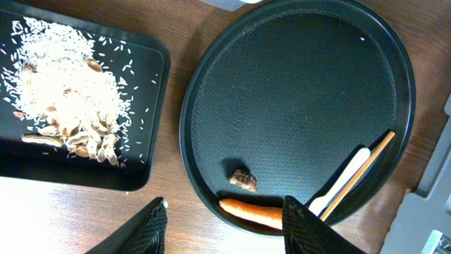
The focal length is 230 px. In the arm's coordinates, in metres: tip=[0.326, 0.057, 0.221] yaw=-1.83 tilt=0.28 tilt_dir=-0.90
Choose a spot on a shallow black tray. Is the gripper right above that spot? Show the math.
Shallow black tray: pixel (299, 95)
Going straight down, the gripper lands at: (197, 113)
Offset right in the picture ≈ 0.149 m
Offset up in the picture ≈ 0.024 m
Picture right, in the arm's axes = (cos(yaw), sin(yaw)) = (cos(-1.83), sin(-1.83)) = (-0.256, -0.967)
Picture up, in the arm's axes = (-sin(yaw), cos(yaw)) = (0.967, -0.256)
Move = offset right * picture right + offset up * picture up = 0.149 * (-0.256, -0.967) + 0.024 * (0.967, -0.256) = (-0.015, -0.150) m
Target = tip + move = (0.326, 0.057) + (-0.015, -0.150) = (0.311, -0.093) m
Distance to move = sqrt((-0.015)^2 + (-0.150)^2) = 0.151 m
Lined up (within 0.02 m)? 0.151 >= 0.02, so no
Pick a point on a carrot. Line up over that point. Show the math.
Carrot: pixel (265, 215)
Going straight down, the gripper lands at: (197, 113)
Offset right in the picture ≈ 0.099 m
Offset up in the picture ≈ -0.155 m
Picture right, in the arm's axes = (cos(yaw), sin(yaw)) = (cos(-1.83), sin(-1.83)) = (-0.256, -0.967)
Picture up, in the arm's axes = (-sin(yaw), cos(yaw)) = (0.967, -0.256)
Move = offset right * picture right + offset up * picture up = 0.099 * (-0.256, -0.967) + (-0.155) * (0.967, -0.256) = (-0.175, -0.056) m
Target = tip + move = (0.326, 0.057) + (-0.175, -0.056) = (0.151, 0.001) m
Distance to move = sqrt((-0.175)^2 + (-0.056)^2) = 0.184 m
Lined up before moving (within 0.02 m)? 0.184 >= 0.02, so no
